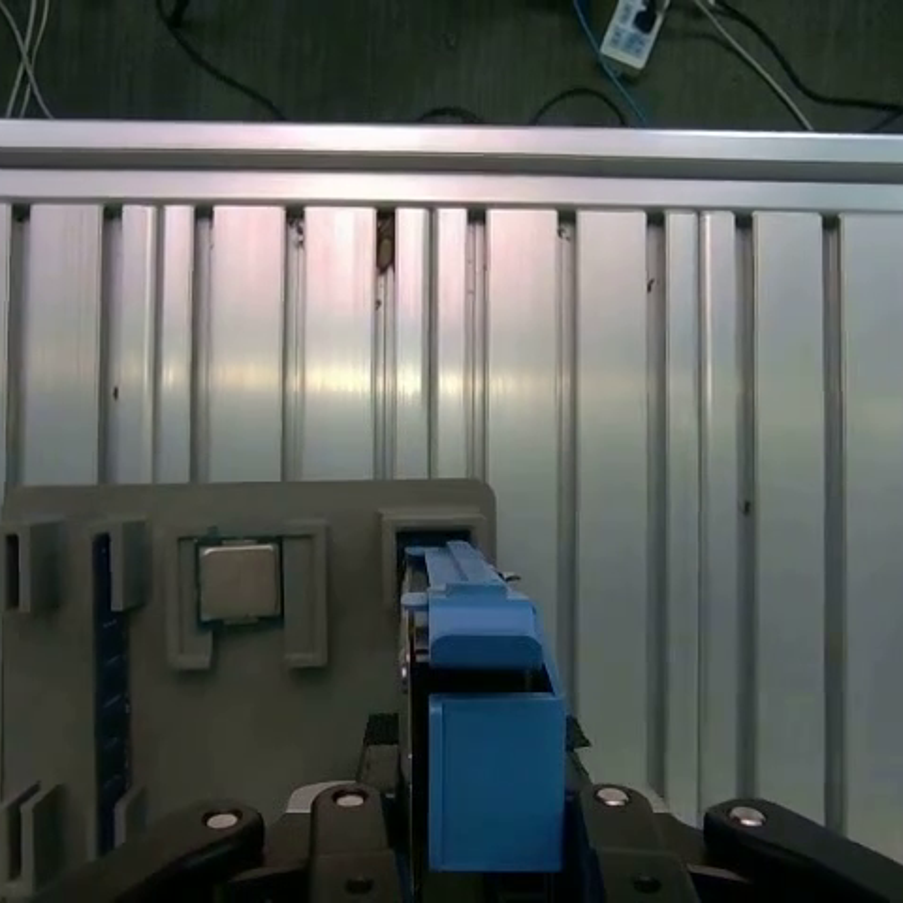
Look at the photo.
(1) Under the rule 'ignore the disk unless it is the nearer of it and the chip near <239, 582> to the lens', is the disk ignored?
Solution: no
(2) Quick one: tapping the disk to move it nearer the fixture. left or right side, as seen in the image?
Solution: right
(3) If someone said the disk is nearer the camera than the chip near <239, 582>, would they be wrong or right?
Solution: right
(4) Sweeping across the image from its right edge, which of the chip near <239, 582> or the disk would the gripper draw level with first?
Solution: the disk
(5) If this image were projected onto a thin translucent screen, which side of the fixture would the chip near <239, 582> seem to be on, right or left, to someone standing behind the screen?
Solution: left
